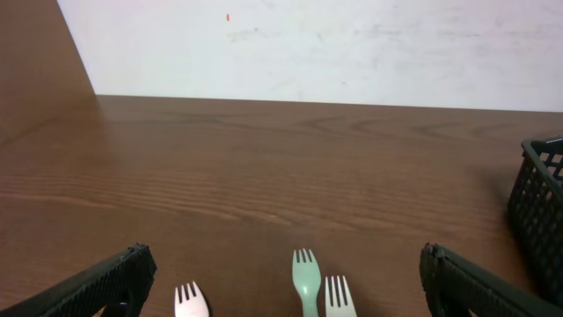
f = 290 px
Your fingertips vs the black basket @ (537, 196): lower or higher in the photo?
In the photo, the fingertips appear lower than the black basket @ (537, 196).
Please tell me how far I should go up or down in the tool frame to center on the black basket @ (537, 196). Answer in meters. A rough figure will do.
The gripper should go 0.08 meters down.
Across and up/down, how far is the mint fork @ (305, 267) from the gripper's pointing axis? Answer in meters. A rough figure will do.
It's 0.02 meters right and 0.14 meters down.
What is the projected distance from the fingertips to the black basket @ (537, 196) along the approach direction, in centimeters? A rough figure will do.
16 centimeters along the approach axis.
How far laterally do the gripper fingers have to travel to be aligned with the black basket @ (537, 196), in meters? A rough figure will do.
0.25 meters right, roughly.
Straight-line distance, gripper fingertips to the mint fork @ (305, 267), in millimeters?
roughly 189 millimeters
